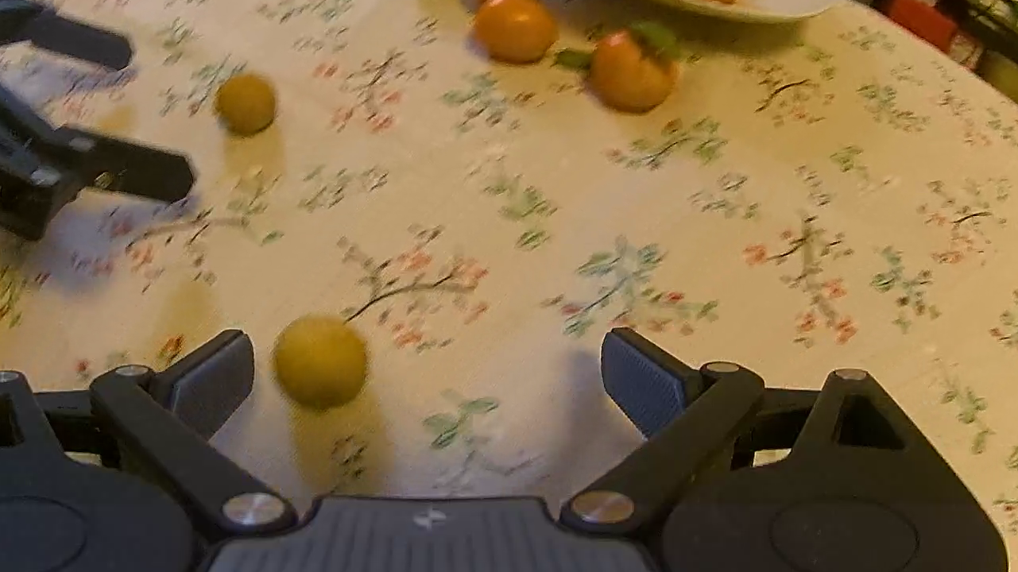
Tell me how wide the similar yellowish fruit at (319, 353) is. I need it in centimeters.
2.7 centimeters
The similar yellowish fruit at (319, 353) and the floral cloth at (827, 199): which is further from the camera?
The floral cloth
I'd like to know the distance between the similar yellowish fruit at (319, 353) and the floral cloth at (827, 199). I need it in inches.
8.3 inches
